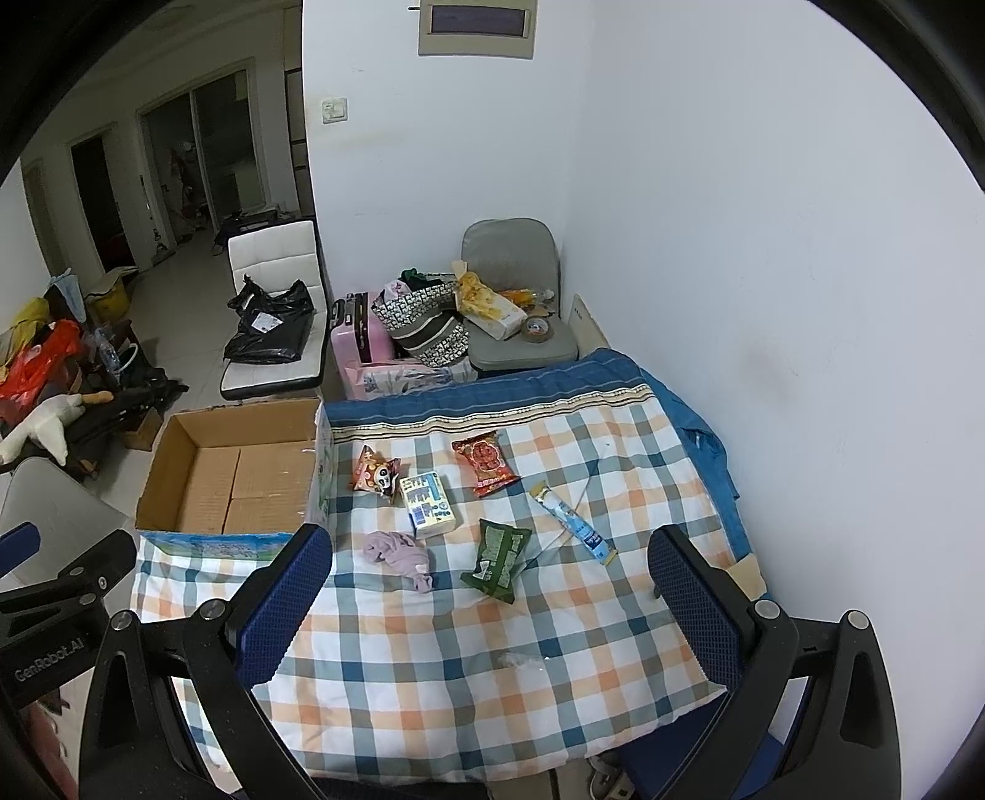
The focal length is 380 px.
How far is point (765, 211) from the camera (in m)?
0.419
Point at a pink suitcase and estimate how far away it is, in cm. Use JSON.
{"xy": [361, 337], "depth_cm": 124.8}
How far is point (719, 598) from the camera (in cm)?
7.0
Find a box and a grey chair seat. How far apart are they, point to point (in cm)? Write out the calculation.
Box: at (429, 509), depth ≈ 53.2 cm
Grey chair seat: at (487, 354), depth ≈ 126.8 cm
Offset in the image plane ≈ 35.5 cm
Depth offset = 126.8 − 53.2 = 73.6 cm
Straight-line distance = √(offset in the image plane² + depth offset²) = √(35.5² + 73.6²) = 81.7 cm
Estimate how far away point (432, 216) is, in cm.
122.9
